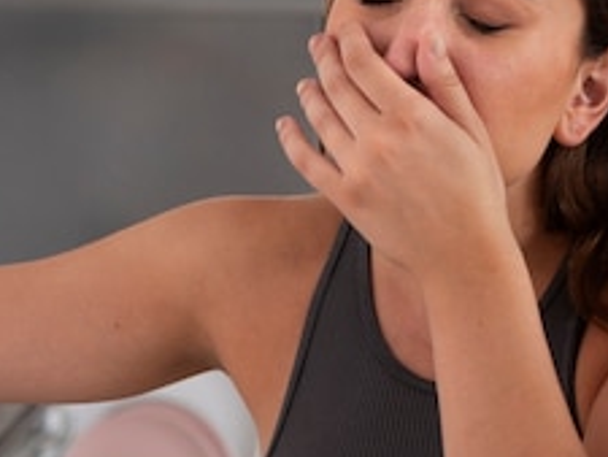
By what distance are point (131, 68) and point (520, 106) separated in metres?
1.62

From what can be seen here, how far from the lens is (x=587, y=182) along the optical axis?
58.1 inches

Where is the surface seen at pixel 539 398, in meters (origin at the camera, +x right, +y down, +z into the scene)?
(0.13, 0.09, 1.19)

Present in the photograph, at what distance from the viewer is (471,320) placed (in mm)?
1195

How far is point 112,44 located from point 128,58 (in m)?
0.03

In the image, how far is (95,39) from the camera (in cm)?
289

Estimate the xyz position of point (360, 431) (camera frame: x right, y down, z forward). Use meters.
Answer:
(0.04, 0.13, 1.42)

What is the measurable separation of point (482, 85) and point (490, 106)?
0.06 ft

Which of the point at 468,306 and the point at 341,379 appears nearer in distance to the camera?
the point at 468,306

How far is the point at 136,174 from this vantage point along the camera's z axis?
287 cm

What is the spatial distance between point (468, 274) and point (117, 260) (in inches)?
16.3

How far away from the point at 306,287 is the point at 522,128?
0.87ft

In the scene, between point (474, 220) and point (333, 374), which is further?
point (333, 374)

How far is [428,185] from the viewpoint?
1.18 meters

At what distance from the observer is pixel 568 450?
119 centimetres

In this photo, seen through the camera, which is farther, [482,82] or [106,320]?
[106,320]

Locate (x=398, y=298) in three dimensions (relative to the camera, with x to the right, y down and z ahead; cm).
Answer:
(6, 5, 146)

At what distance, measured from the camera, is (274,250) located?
153 centimetres

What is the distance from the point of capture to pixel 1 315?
1.53 metres

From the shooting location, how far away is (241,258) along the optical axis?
1.54 metres
